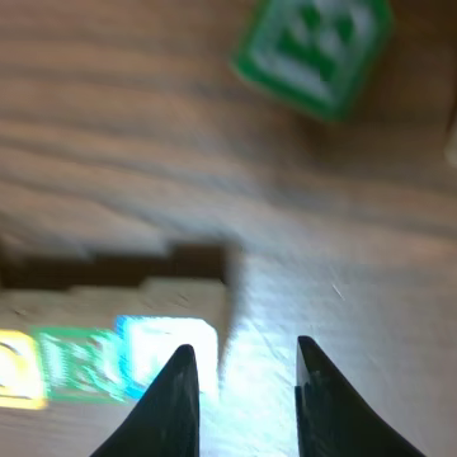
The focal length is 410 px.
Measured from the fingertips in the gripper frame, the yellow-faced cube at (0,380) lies 8.0 cm left, 3.5 cm down and 3.3 cm forward.
